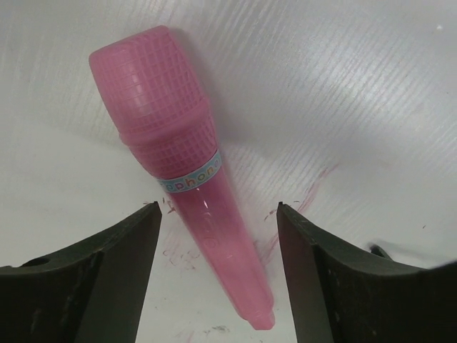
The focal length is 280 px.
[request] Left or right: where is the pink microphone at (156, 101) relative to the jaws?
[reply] left
